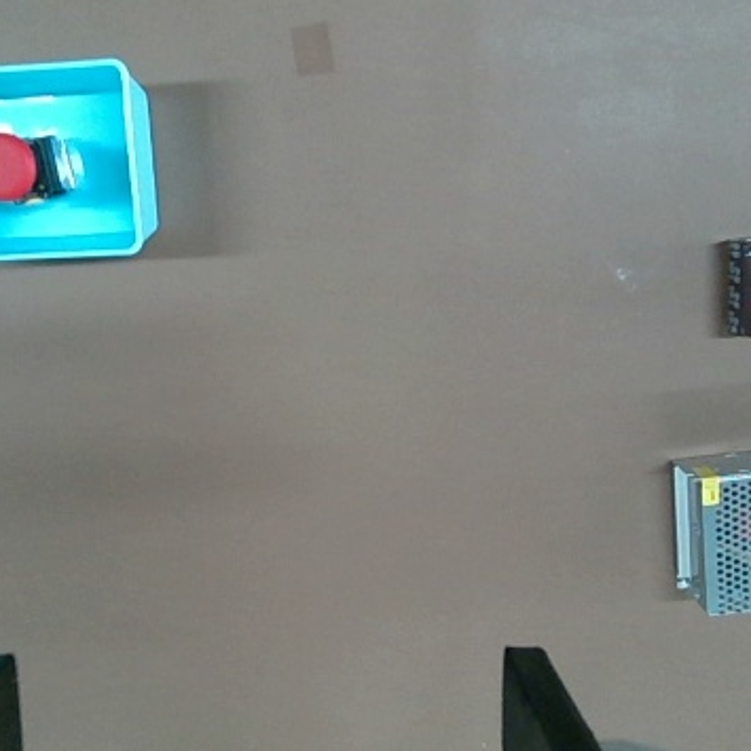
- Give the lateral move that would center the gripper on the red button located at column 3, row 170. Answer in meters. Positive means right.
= -0.166
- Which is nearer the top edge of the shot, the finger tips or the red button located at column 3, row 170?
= the red button located at column 3, row 170
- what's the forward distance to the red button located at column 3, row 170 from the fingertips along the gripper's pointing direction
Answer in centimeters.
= 30.6
